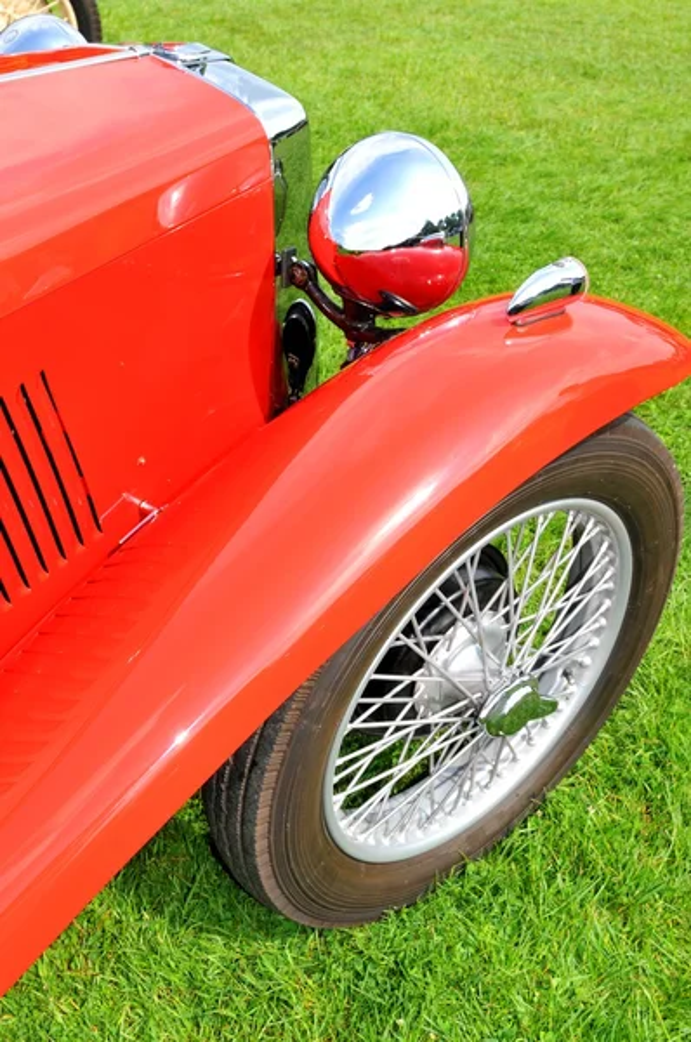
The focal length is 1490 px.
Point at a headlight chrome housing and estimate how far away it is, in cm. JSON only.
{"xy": [393, 224], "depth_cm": 156.0}
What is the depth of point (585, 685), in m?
1.83
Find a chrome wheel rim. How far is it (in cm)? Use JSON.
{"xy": [473, 676], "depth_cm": 171.8}
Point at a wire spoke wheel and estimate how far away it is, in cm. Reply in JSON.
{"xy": [457, 692], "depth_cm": 173.8}
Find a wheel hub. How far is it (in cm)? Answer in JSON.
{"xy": [464, 664], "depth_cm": 171.1}
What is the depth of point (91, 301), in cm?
144.8
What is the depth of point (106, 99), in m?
1.56
